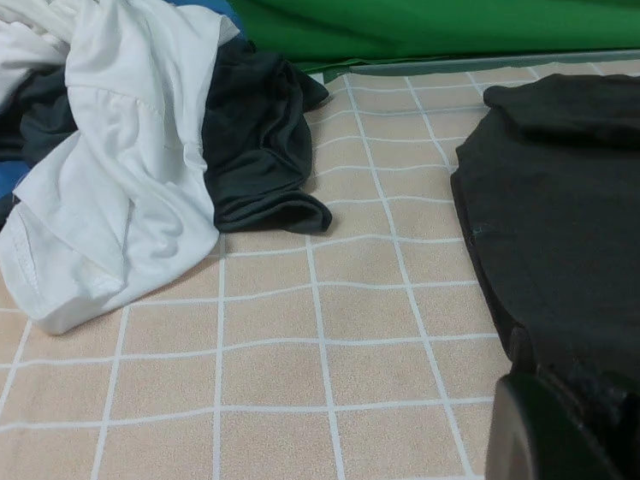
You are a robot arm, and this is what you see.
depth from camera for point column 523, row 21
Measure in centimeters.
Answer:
62.5 cm or so.
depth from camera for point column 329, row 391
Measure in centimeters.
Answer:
33.1 cm or so.
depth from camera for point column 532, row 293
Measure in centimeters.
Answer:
37.8 cm or so.
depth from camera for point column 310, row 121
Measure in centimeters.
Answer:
54.5 cm or so.
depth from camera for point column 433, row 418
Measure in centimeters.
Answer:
31.8 cm or so.
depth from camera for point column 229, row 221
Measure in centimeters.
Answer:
43.2 cm or so.
